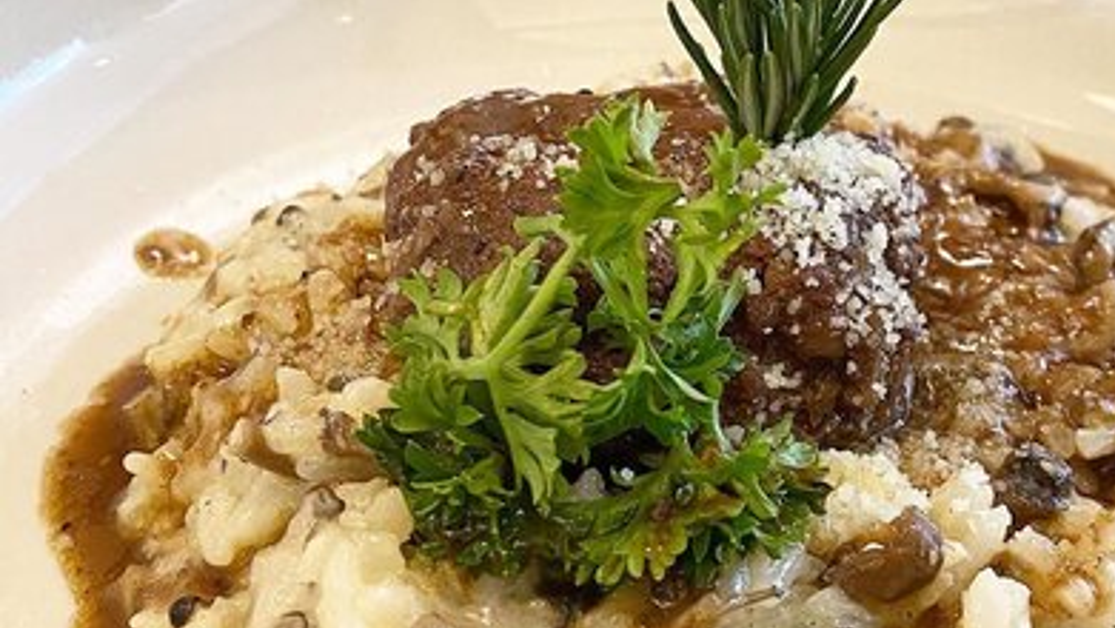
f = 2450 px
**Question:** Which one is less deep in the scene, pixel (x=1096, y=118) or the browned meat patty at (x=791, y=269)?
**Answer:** browned meat patty at (x=791, y=269)

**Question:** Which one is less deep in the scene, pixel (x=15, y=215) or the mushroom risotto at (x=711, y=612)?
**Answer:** mushroom risotto at (x=711, y=612)

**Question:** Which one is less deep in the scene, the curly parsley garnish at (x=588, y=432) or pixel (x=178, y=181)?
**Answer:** curly parsley garnish at (x=588, y=432)

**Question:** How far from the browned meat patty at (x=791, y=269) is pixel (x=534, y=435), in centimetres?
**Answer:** 4.9

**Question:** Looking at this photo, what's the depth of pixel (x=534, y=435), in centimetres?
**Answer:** 29.6

